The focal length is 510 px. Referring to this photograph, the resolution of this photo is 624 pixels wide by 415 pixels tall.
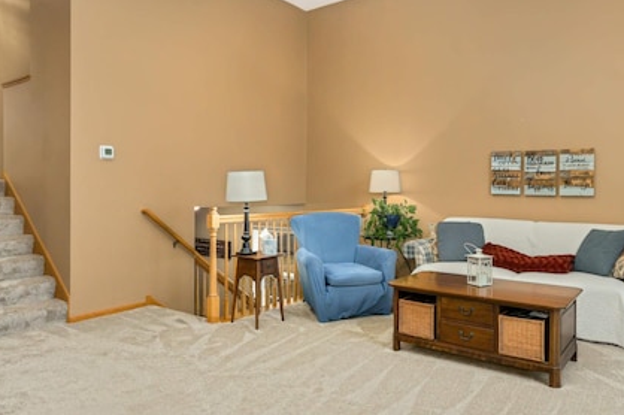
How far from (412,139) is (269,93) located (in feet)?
6.31

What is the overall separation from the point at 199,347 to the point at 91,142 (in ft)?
7.02

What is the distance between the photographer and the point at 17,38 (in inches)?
266

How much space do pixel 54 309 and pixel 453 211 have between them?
3989 millimetres

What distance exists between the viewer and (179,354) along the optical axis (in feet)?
12.0

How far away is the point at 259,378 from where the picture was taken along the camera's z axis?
126 inches

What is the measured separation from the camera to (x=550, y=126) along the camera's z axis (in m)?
4.88

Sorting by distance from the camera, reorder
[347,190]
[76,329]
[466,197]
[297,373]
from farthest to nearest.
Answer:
[347,190]
[466,197]
[76,329]
[297,373]

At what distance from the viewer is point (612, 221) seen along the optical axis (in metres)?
4.52

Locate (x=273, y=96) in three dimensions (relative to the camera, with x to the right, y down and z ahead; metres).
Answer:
(-0.47, -1.43, 6.53)

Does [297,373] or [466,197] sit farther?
[466,197]

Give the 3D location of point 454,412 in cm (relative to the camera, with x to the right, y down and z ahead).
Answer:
(76, 109, 266)

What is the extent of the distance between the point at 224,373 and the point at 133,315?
176 cm

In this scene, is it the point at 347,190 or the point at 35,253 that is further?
the point at 347,190

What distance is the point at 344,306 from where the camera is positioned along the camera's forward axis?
4.47 m

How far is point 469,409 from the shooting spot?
2691 millimetres

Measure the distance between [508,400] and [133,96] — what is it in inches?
163

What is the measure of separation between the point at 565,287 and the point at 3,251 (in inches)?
188

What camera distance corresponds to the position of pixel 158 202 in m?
5.24

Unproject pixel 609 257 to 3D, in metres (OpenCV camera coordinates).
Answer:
(2.47, 0.41, 4.02)

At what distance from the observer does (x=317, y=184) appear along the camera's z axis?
6919 millimetres

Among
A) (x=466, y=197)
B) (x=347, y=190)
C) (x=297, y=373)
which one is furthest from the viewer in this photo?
(x=347, y=190)

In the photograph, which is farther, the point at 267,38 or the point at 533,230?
the point at 267,38
